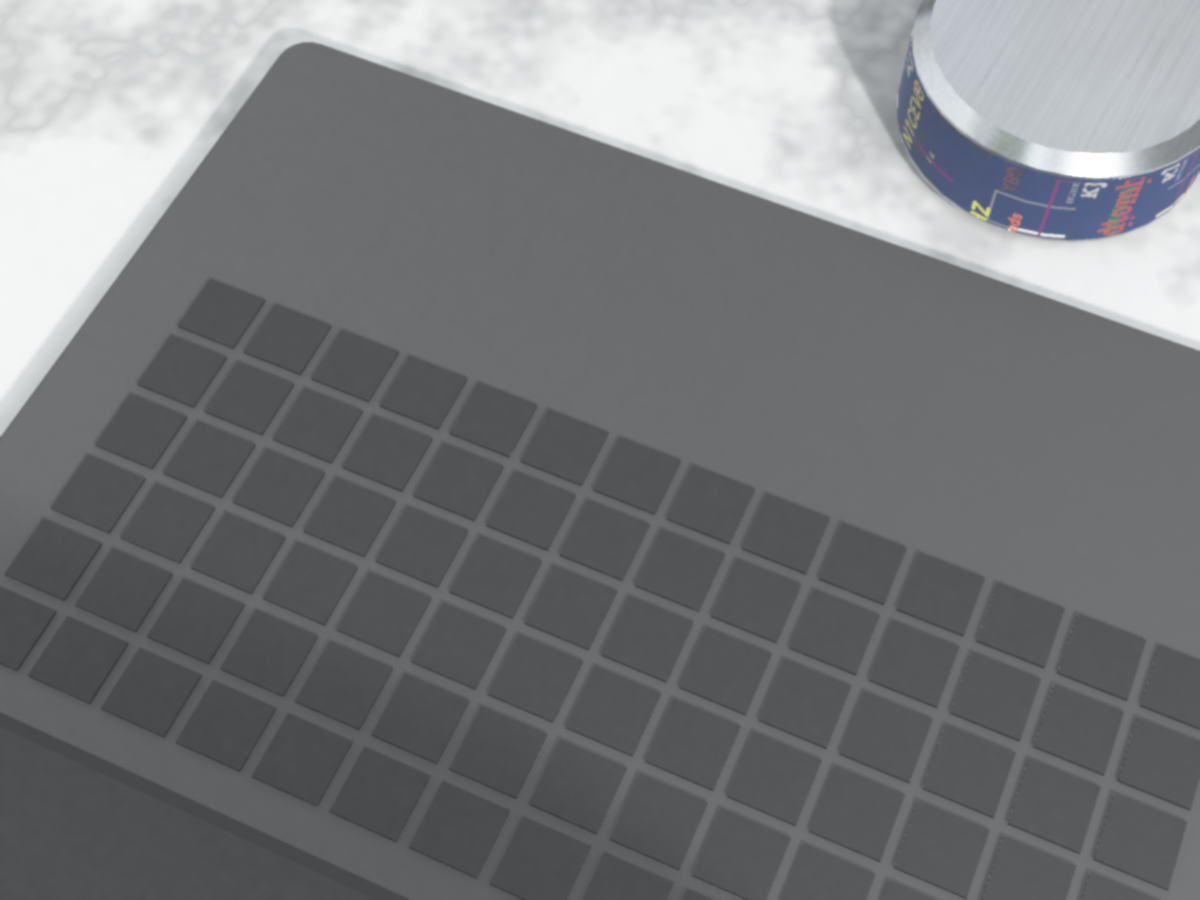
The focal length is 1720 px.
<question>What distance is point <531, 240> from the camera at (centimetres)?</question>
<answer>44.6cm</answer>
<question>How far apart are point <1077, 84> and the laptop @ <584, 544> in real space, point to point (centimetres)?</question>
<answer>17.8cm</answer>
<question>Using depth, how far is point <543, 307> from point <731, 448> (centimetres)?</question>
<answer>6.2cm</answer>
